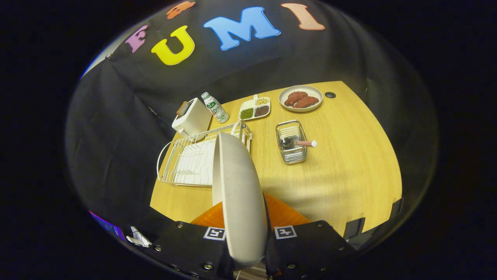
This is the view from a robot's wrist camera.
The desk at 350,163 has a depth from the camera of 29 cm.
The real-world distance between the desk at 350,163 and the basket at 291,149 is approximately 19 cm.
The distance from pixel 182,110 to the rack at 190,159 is 28 cm.
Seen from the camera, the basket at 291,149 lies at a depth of 33 cm.
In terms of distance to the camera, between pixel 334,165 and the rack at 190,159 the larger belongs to the rack at 190,159.
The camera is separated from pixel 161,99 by 71 cm.
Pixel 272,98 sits 62 cm from the camera.
